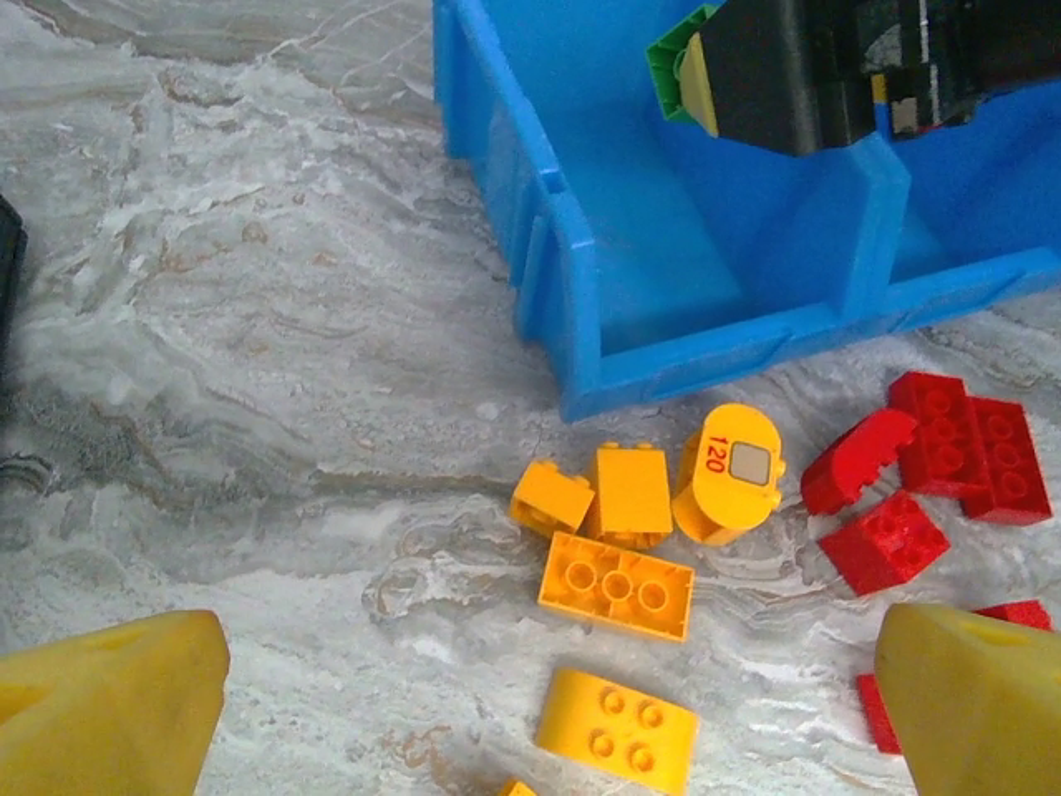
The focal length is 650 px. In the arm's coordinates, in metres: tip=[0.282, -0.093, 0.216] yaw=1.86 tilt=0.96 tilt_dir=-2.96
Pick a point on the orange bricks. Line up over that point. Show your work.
Orange bricks: at (614, 581)
Where the gripper would land: (477, 716)
Gap right in the image ≈ 0.058 m
Gap up in the image ≈ 0.054 m
Image right, in the arm's axes = (cos(yaw), sin(yaw)) = (cos(1.86), sin(1.86)) = (-0.285, 0.958)
Image up, in the arm's axes = (-sin(yaw), cos(yaw)) = (-0.958, -0.285)
Move = gap right × image right + gap up × image up = 0.058 × (-0.285, 0.958) + 0.054 × (-0.958, -0.285) = (-0.068, 0.040) m
Goal = tip + move = (0.282, -0.093) + (-0.068, 0.040) = (0.214, -0.053) m
Distance to move = √((-0.068)² + 0.040²) = 0.079 m
Lined up before the move (within 0.02 m)? 0.079 ≥ 0.02, so no
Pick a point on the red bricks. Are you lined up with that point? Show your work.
Red bricks: at (930, 481)
Where the gripper would land: (477, 716)
Gap right in the image ≈ 0.220 m
Gap up in the image ≈ 0.105 m
Image right, in the arm's axes = (cos(yaw), sin(yaw)) = (cos(1.86), sin(1.86)) = (-0.285, 0.958)
Image up, in the arm's axes = (-sin(yaw), cos(yaw)) = (-0.958, -0.285)
Move = gap right × image right + gap up × image up = 0.220 × (-0.285, 0.958) + 0.105 × (-0.958, -0.285) = (-0.163, 0.181) m
Goal = tip + move = (0.282, -0.093) + (-0.163, 0.181) = (0.119, 0.088) m
Distance to move = √((-0.163)² + 0.181²) = 0.244 m
Lined up (within 0.02 m)? 0.244 ≥ 0.02, so no
